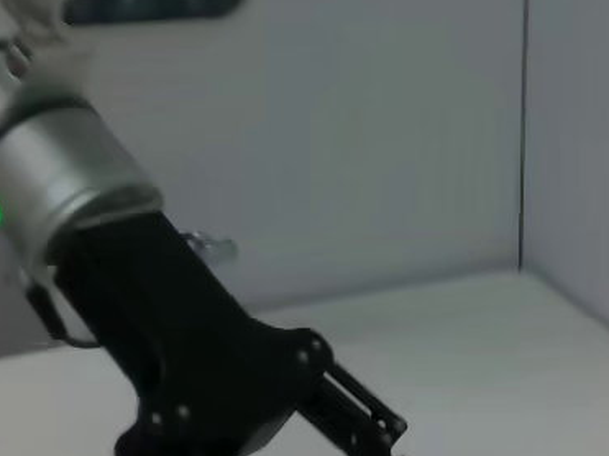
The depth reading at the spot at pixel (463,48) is 0.77 m.
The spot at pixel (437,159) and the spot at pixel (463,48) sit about 0.09 m from each other.
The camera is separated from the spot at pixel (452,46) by 0.77 m.
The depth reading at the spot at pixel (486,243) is 0.84 m.
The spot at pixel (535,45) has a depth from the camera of 0.77 m.
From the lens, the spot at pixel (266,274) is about 0.79 m away.
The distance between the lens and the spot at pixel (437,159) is 0.80 m.
